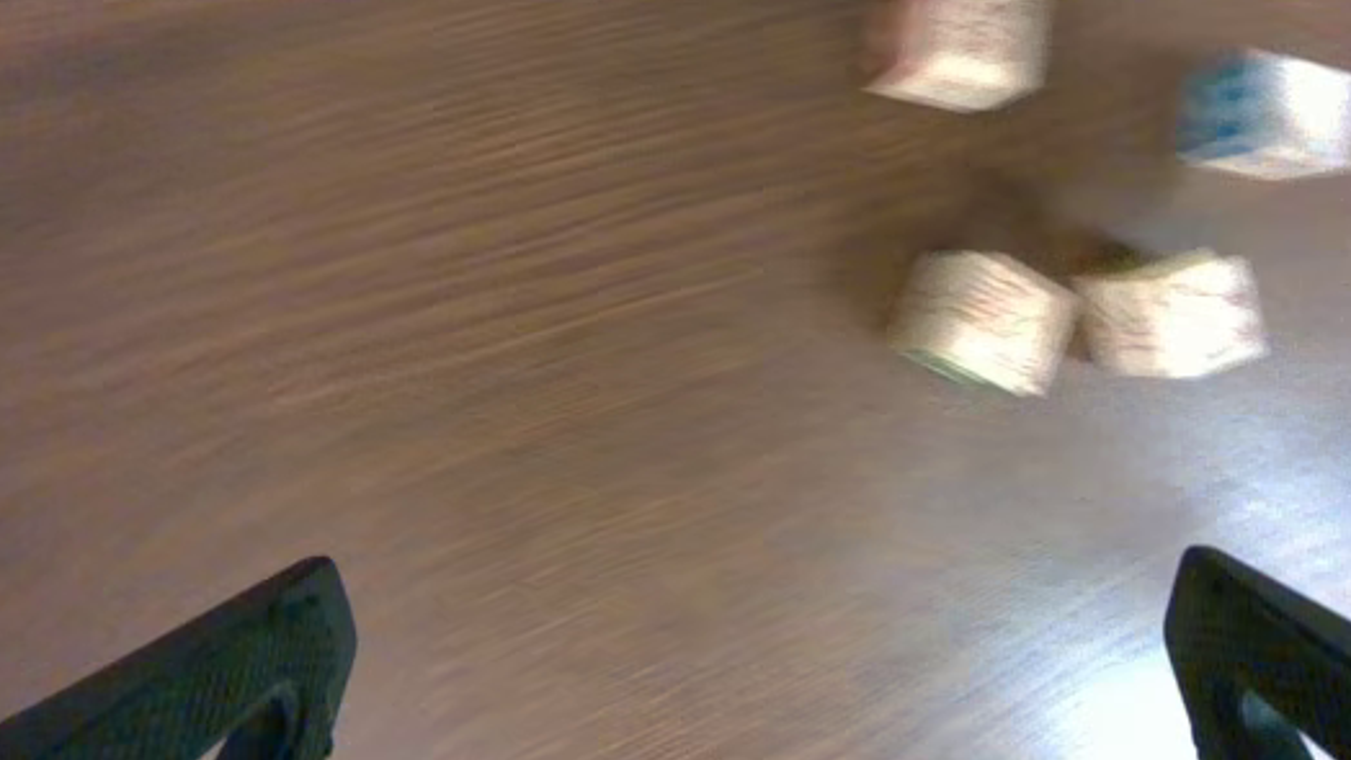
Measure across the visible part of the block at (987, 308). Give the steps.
Real size: about 3.5 cm
Edges: (964, 379), (1005, 257)
Size in the image = sqrt((1005 - 964)^2 + (379 - 257)^2) = 129 px
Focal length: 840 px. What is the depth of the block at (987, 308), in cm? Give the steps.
Distance from the camera = focal length * real size / size in the image = 840 * 3.5 / 129 = 22.8 cm
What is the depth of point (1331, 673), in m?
0.069
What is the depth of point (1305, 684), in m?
0.072
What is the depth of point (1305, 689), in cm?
7.2
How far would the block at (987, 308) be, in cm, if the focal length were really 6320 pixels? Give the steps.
Distance from the camera = focal length * real size / size in the image = 6320 * 3.5 / 129 = 171.5 cm
